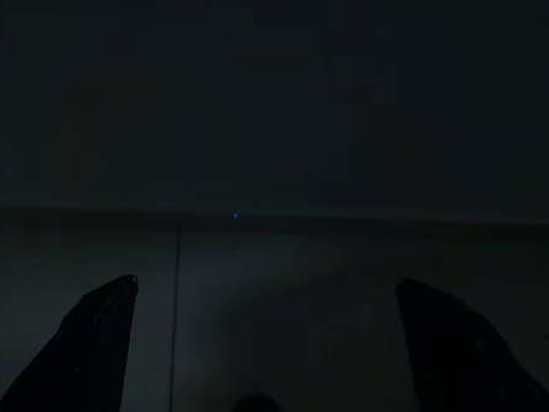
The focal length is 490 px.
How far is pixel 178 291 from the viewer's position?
591 mm

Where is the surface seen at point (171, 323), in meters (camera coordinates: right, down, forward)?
(-0.127, 0.144, 0.583)

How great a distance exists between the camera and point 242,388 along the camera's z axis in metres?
0.576

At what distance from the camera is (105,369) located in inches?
3.18

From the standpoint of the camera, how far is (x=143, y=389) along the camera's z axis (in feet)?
1.838

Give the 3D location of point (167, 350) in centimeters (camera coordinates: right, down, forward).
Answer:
(-13.0, 17.6, 57.5)

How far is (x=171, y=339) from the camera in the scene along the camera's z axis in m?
0.578

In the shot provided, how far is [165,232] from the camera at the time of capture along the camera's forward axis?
0.599 meters

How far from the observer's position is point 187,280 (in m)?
0.595

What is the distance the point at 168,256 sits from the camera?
1.956ft

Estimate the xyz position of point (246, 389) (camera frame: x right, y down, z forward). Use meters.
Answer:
(-0.034, 0.224, 0.577)

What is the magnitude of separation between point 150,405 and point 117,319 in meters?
0.528

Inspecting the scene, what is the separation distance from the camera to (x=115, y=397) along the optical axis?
8.7 centimetres
